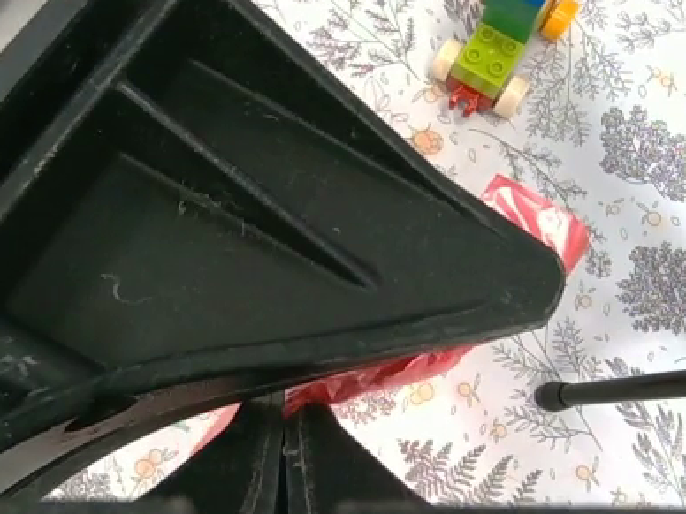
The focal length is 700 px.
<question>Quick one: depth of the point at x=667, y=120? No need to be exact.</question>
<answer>48 cm</answer>
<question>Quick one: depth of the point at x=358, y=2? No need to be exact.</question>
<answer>49 cm</answer>
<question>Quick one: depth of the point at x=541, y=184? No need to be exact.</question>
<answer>47 cm</answer>
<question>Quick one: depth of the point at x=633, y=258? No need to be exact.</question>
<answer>46 cm</answer>
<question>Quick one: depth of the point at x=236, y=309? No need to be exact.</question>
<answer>10 cm</answer>
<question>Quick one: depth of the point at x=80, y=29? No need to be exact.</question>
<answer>9 cm</answer>
